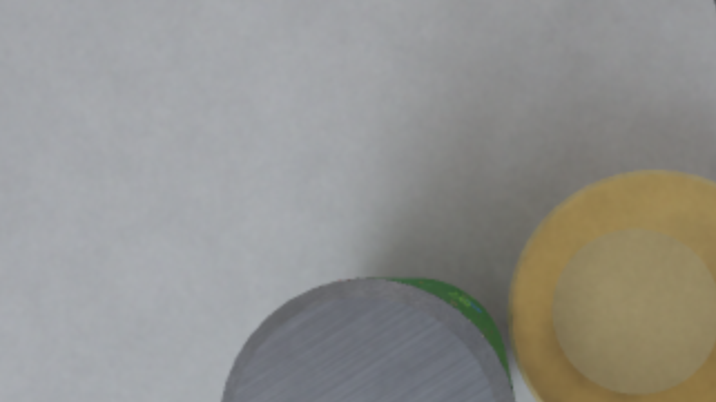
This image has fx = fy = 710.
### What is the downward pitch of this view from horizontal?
~78 degrees

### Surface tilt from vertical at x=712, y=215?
~27 degrees

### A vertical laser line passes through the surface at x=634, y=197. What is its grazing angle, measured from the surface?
~27 degrees

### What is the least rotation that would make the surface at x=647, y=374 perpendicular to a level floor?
~90 degrees

